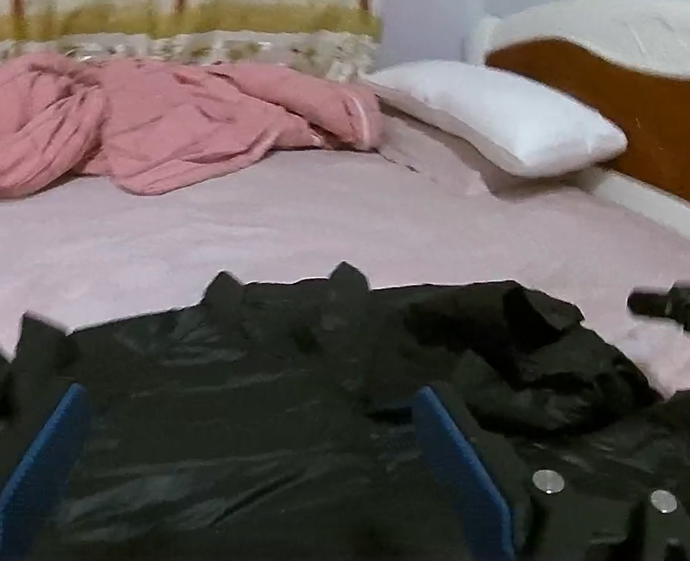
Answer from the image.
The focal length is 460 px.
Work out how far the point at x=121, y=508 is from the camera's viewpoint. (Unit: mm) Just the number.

229

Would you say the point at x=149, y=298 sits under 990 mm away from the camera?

yes

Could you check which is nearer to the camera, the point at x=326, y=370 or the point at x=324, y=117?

point at x=326, y=370

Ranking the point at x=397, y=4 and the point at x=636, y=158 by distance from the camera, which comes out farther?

point at x=397, y=4

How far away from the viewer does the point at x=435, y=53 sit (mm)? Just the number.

1436

